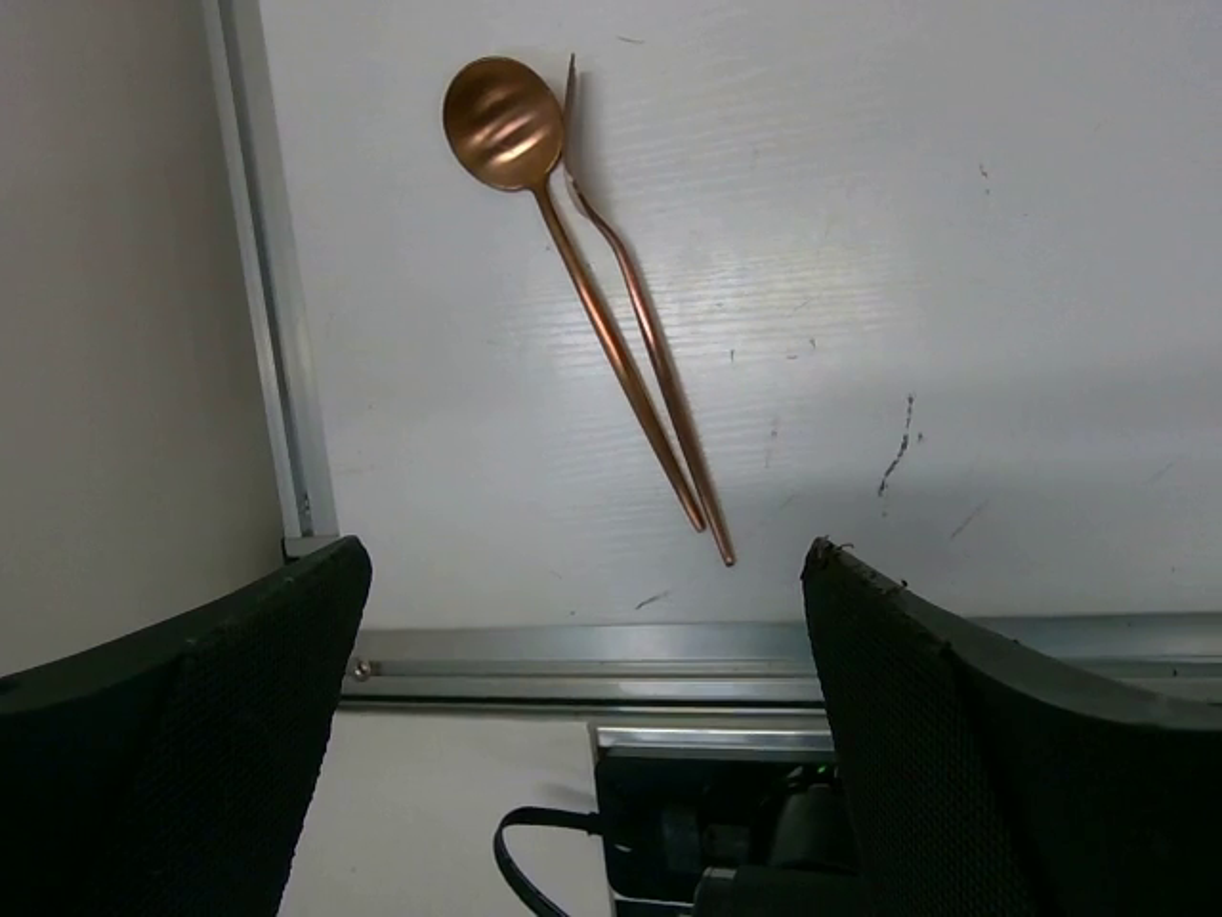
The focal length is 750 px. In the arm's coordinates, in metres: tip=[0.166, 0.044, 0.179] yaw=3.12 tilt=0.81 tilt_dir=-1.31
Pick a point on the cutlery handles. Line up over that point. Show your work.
Cutlery handles: pixel (673, 470)
Where the gripper would land: (713, 463)
Offset right in the image ≈ -0.017 m
Offset up in the image ≈ -0.004 m
Image right, in the arm's axes = (cos(yaw), sin(yaw)) = (cos(3.12), sin(3.12)) = (-1.000, 0.022)
Image up, in the arm's axes = (-sin(yaw), cos(yaw)) = (-0.022, -1.000)
Move = offset right × image right + offset up × image up = -0.017 × (-1.000, 0.022) + (-0.004) × (-0.022, -1.000) = (0.017, 0.004) m
Goal = tip + move = (0.166, 0.044) + (0.017, 0.004) = (0.183, 0.048) m
Length of the move = √(0.017² + 0.004²) = 0.017 m
Lined up to begin with (within 0.02 m)? 0.017 < 0.02, so yes
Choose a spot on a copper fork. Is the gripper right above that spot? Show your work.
Copper fork: pixel (659, 363)
Where the gripper would land: (713, 463)
Offset right in the image ≈ -0.023 m
Offset up in the image ≈ 0.041 m
Image right, in the arm's axes = (cos(yaw), sin(yaw)) = (cos(3.12), sin(3.12)) = (-1.000, 0.022)
Image up, in the arm's axes = (-sin(yaw), cos(yaw)) = (-0.022, -1.000)
Move = offset right × image right + offset up × image up = -0.023 × (-1.000, 0.022) + 0.041 × (-0.022, -1.000) = (0.022, -0.042) m
Goal = tip + move = (0.166, 0.044) + (0.022, -0.042) = (0.188, 0.002) m
Length of the move = √(0.022² + (-0.042)²) = 0.047 m
Lined up (within 0.02 m)? 0.047 ≥ 0.02, so no
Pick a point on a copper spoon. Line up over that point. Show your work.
Copper spoon: pixel (505, 127)
Where the gripper would land: (713, 463)
Offset right in the image ≈ -0.084 m
Offset up in the image ≈ 0.135 m
Image right, in the arm's axes = (cos(yaw), sin(yaw)) = (cos(3.12), sin(3.12)) = (-1.000, 0.022)
Image up, in the arm's axes = (-sin(yaw), cos(yaw)) = (-0.022, -1.000)
Move = offset right × image right + offset up × image up = -0.084 × (-1.000, 0.022) + 0.135 × (-0.022, -1.000) = (0.081, -0.137) m
Goal = tip + move = (0.166, 0.044) + (0.081, -0.137) = (0.247, -0.093) m
Length of the move = √(0.081² + (-0.137)²) = 0.159 m
Lined up to begin with (within 0.02 m)? 0.159 ≥ 0.02, so no
